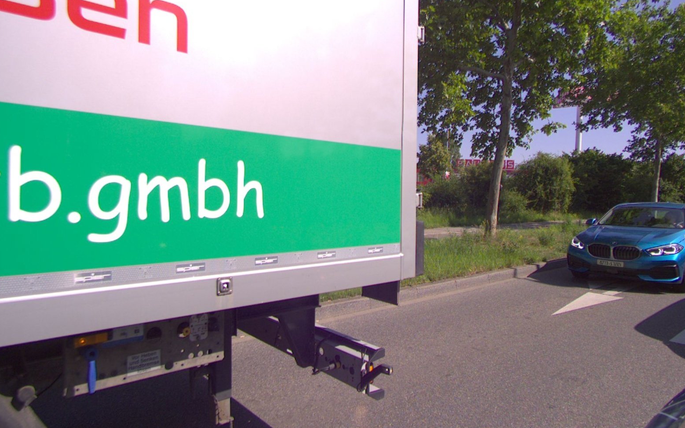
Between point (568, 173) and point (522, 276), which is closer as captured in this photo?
point (522, 276)

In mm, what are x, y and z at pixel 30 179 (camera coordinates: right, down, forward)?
(-923, -99, 1245)

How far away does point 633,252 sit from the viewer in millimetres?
7520

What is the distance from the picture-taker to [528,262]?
364 inches

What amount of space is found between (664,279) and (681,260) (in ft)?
1.24

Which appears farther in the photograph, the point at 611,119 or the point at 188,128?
the point at 611,119

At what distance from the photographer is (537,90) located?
39.7 feet

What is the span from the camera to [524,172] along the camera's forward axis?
2957 centimetres

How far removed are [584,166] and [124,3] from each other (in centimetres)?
3614

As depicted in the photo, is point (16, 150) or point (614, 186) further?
point (614, 186)

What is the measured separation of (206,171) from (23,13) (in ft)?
2.12

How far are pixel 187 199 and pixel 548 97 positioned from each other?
13.1 meters

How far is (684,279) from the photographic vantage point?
727 cm

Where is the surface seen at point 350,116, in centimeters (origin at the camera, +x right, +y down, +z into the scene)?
(3, -45, 207)

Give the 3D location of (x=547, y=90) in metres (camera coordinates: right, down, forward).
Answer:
(6.23, -3.64, 13.50)

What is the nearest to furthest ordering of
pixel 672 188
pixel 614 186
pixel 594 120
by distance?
pixel 594 120 → pixel 614 186 → pixel 672 188

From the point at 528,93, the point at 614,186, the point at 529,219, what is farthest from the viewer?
the point at 614,186

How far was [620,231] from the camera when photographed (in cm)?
797

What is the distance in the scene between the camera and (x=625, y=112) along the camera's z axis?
937 inches

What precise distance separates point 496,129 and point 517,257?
20.1ft

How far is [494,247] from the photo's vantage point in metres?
9.87

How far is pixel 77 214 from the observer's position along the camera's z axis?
1326mm

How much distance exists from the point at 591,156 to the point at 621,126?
41.5 feet
